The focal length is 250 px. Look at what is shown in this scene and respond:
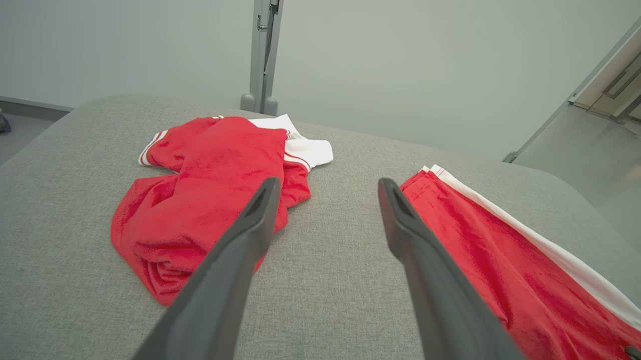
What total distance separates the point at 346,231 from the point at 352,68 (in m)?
0.531

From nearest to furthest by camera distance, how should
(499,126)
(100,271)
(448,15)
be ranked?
(100,271)
(448,15)
(499,126)

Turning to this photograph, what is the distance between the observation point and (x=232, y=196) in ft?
0.737

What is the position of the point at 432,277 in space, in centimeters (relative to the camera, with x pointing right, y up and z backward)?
(3.0, -2.8, -6.3)

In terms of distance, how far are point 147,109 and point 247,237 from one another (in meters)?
0.410

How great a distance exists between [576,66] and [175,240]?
1065mm

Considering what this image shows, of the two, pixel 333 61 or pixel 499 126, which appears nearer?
pixel 333 61

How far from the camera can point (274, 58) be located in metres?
0.641

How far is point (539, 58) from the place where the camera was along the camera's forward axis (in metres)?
0.664

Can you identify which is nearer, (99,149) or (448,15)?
(99,149)

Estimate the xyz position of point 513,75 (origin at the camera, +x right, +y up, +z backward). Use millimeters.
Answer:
(569, 281, -697)

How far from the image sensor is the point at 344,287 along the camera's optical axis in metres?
0.233

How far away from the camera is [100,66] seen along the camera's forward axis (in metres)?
0.618

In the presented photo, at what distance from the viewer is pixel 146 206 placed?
8.87 inches

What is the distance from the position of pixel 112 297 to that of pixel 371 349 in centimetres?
21.8

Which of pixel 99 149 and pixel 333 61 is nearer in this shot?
pixel 99 149

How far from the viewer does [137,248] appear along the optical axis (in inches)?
7.25

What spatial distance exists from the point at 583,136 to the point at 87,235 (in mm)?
3472

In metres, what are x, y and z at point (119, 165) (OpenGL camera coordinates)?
(-0.237, 0.006, -0.280)

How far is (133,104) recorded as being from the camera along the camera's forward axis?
38.2 centimetres

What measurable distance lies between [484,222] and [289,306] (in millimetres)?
267

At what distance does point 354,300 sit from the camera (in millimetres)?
227

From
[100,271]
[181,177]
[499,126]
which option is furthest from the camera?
[499,126]
